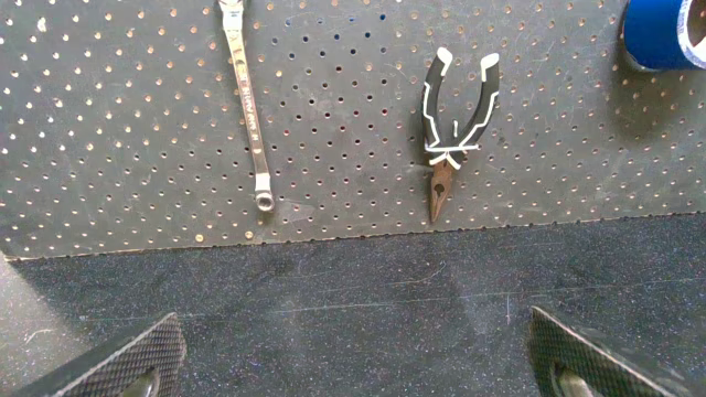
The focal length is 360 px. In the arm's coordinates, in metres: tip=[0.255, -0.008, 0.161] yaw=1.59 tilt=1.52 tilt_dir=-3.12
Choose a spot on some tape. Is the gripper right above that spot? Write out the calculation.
Tape: at (667, 31)
Spot straight below the gripper: below the image
Error right in the image ≈ 0.232 m
Error up in the image ≈ 0.250 m
Image right, in the arm's axes = (cos(yaw), sin(yaw)) = (cos(1.59), sin(1.59)) = (-0.019, 1.000)
Image up, in the arm's axes = (-sin(yaw), cos(yaw)) = (-1.000, -0.019)
Move = error right × image right + error up × image up = 0.232 × (-0.019, 1.000) + 0.250 × (-1.000, -0.019) = (-0.254, 0.227) m
Goal = tip + move = (0.255, -0.008) + (-0.254, 0.227) = (0.001, 0.219) m
Length of the move = √((-0.254)² + 0.227²) = 0.341 m
Lined up (within 0.02 m)? 0.341 ≥ 0.02, so no
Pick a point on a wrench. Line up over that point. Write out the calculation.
Wrench: at (248, 105)
Spot straight below the gripper: below the image
Error right in the image ≈ -0.100 m
Error up in the image ≈ 0.235 m
Image right, in the arm's axes = (cos(yaw), sin(yaw)) = (cos(1.59), sin(1.59)) = (-0.019, 1.000)
Image up, in the arm's axes = (-sin(yaw), cos(yaw)) = (-1.000, -0.019)
Move = error right × image right + error up × image up = -0.100 × (-0.019, 1.000) + 0.235 × (-1.000, -0.019) = (-0.233, -0.104) m
Goal = tip + move = (0.255, -0.008) + (-0.233, -0.104) = (0.022, -0.112) m
Length of the move = √((-0.233)² + (-0.104)²) = 0.255 m
Lined up already (within 0.02 m)? 0.255 ≥ 0.02, so no
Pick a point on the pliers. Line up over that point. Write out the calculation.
Pliers: at (431, 102)
Spot straight below the gripper: below the image
Error right in the image ≈ 0.056 m
Error up in the image ≈ 0.234 m
Image right, in the arm's axes = (cos(yaw), sin(yaw)) = (cos(1.59), sin(1.59)) = (-0.019, 1.000)
Image up, in the arm's axes = (-sin(yaw), cos(yaw)) = (-1.000, -0.019)
Move = error right × image right + error up × image up = 0.056 × (-0.019, 1.000) + 0.234 × (-1.000, -0.019) = (-0.235, 0.052) m
Goal = tip + move = (0.255, -0.008) + (-0.235, 0.052) = (0.020, 0.044) m
Length of the move = √((-0.235)² + 0.052²) = 0.241 m
Lined up already (within 0.02 m)? 0.241 ≥ 0.02, so no
